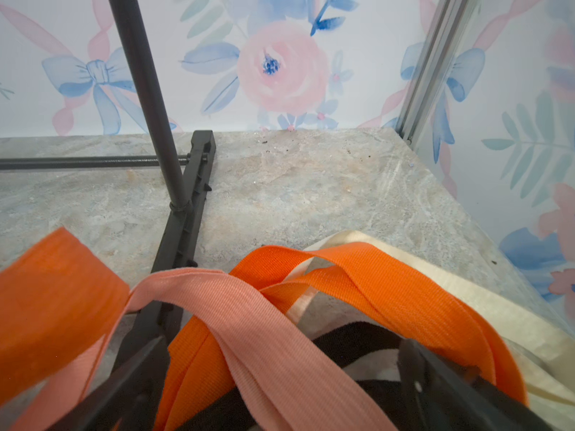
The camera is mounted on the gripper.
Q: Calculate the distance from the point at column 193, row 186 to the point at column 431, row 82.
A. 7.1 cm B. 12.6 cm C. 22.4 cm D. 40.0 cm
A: D. 40.0 cm
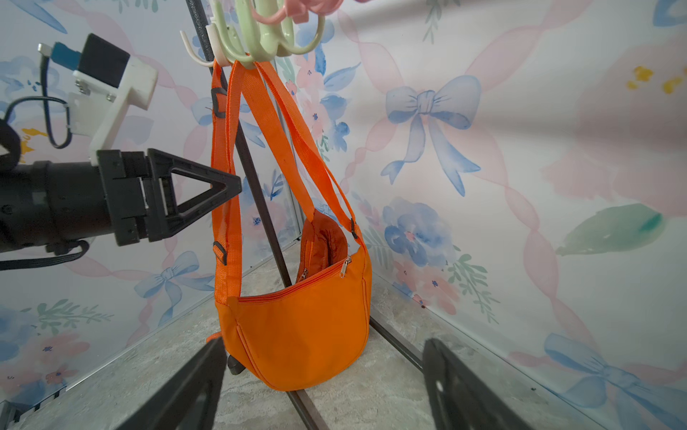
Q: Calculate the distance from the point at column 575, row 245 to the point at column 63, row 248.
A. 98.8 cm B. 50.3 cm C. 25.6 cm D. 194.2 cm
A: B. 50.3 cm
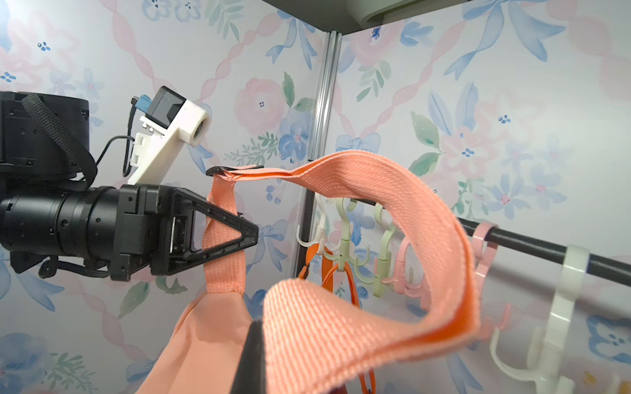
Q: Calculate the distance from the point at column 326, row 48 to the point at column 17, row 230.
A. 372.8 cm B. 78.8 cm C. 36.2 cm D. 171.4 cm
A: B. 78.8 cm
